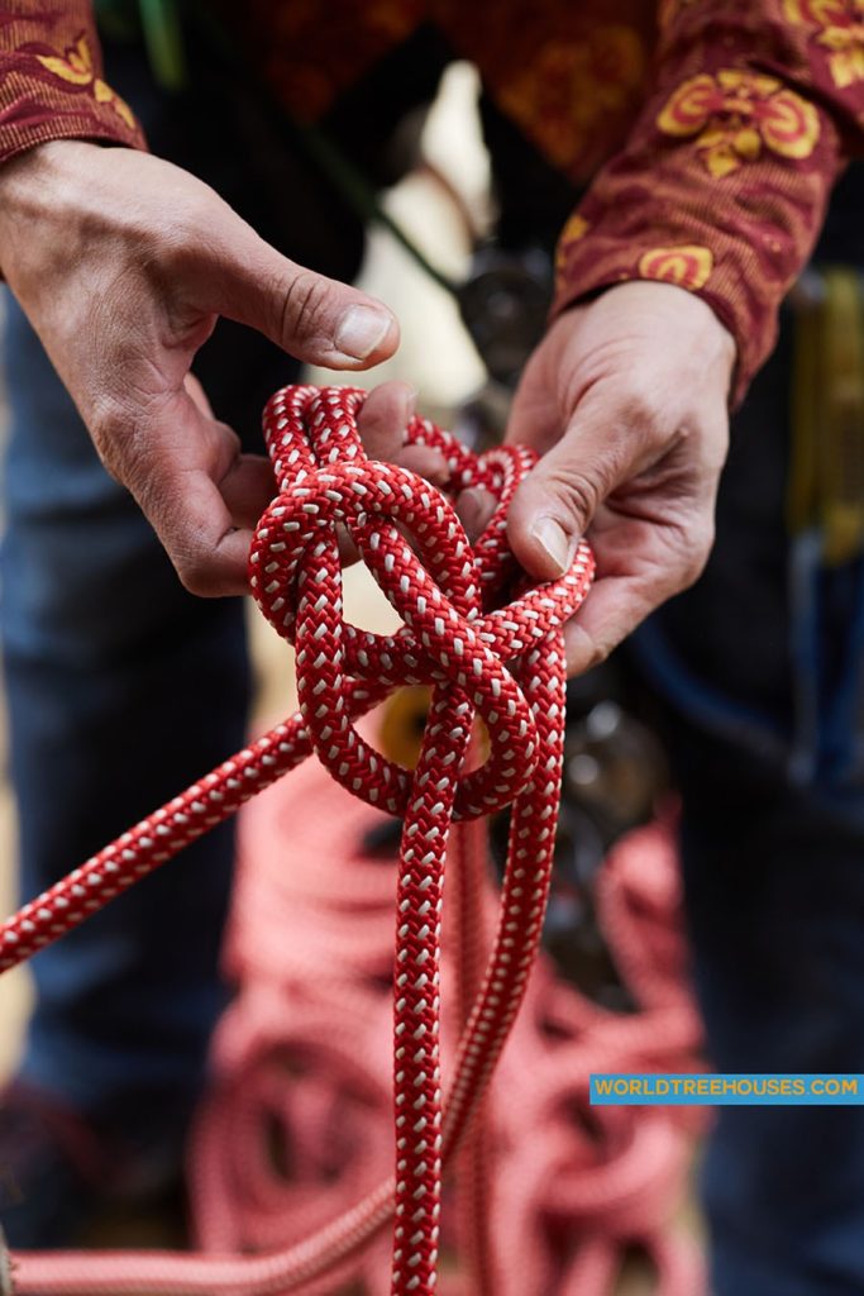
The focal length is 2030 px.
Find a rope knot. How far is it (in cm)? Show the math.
Location: (410, 585)
Endpoints: (301, 386), (495, 806)
Size in pixels = √((495 - 301)² + (806 - 386)²) = 463 px
Physical size ≈ 14.0 cm
Distance from the camera = focal length · physical size / size in pixels = 2030 · 14.0 / 463 = 61.4 cm
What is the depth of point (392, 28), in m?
0.856
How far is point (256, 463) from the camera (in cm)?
65.8
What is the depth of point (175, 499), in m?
0.648
